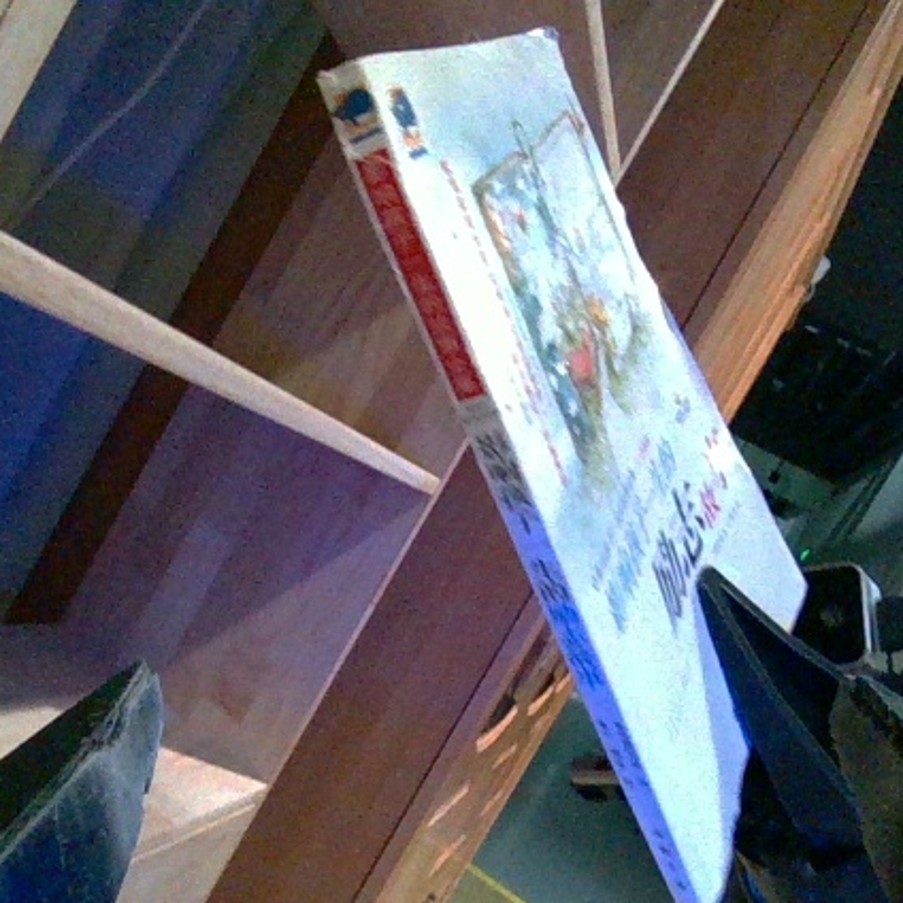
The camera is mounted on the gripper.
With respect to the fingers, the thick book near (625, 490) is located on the right.
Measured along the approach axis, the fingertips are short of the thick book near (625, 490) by 12.0 cm.
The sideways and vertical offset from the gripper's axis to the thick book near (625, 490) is 4.5 cm to the right and 3.5 cm down.
